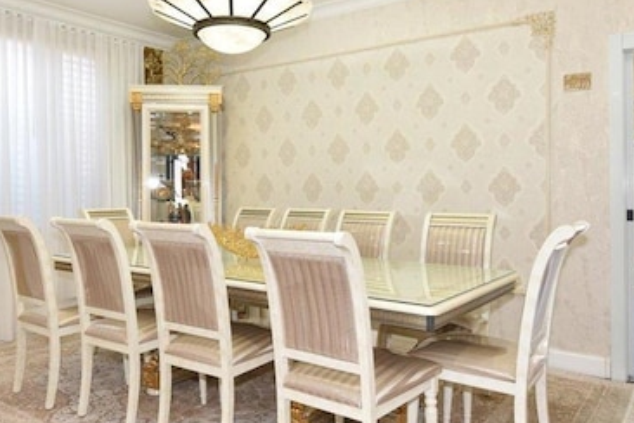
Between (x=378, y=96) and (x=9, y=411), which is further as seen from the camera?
(x=378, y=96)

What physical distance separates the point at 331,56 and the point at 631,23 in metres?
2.16

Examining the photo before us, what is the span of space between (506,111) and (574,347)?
1598 mm

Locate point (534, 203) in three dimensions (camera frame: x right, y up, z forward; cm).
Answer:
(144, 6, 379)

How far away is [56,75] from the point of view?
15.0ft

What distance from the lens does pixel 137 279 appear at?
3.33 m

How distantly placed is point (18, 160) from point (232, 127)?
1.90 metres

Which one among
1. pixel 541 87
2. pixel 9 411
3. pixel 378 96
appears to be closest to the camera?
pixel 9 411

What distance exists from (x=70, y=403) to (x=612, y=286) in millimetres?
3254

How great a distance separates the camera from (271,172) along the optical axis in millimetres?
5088

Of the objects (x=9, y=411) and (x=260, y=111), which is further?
(x=260, y=111)

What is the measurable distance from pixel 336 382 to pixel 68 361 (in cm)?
252

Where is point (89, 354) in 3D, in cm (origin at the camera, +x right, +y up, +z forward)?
(-118, -74, 289)

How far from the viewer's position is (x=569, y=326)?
3729 millimetres

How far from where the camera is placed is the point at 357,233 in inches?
143

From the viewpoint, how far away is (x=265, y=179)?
202 inches

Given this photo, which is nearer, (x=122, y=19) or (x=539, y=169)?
(x=539, y=169)

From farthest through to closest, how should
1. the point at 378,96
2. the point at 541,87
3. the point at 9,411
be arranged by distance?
the point at 378,96
the point at 541,87
the point at 9,411

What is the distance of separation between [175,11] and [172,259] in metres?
1.49

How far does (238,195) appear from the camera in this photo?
535 centimetres

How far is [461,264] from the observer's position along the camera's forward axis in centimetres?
315

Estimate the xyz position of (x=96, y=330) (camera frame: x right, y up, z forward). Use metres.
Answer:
(-1.14, -0.61, 2.87)

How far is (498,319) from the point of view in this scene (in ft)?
13.2
